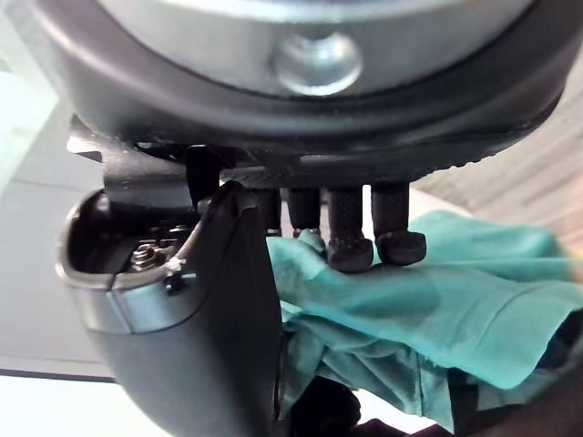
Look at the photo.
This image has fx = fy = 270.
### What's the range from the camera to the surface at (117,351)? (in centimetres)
Roughly 5.4cm.

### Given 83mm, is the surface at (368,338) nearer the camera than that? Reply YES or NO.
NO.

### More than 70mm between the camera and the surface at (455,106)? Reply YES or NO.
NO.

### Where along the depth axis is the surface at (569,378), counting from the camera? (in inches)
It's 4.1in away.

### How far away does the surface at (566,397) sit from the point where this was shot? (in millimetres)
Close to 97mm.

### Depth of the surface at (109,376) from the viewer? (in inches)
Roughly 16.5in from the viewpoint.

